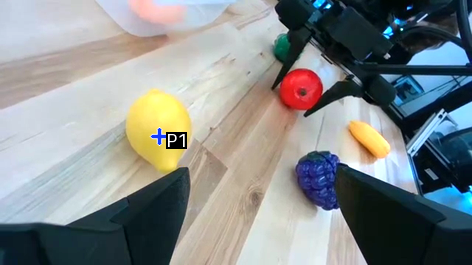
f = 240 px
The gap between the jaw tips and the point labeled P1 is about 7.4 centimetres.
